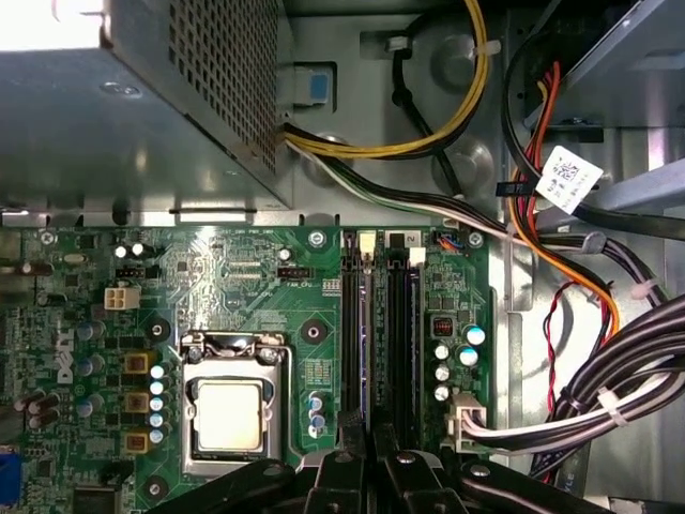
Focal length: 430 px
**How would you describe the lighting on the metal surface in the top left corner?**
Very bright and overexposed

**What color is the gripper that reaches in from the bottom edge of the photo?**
The gripper is black.

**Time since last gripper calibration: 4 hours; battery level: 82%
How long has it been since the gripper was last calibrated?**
4 hours

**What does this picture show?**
It shows the inside of an open desktop computer, with a green motherboard, a metal power supply box and bundles of cables, and a black gripper at the bottom edge.

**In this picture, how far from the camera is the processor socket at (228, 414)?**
19.1 cm.

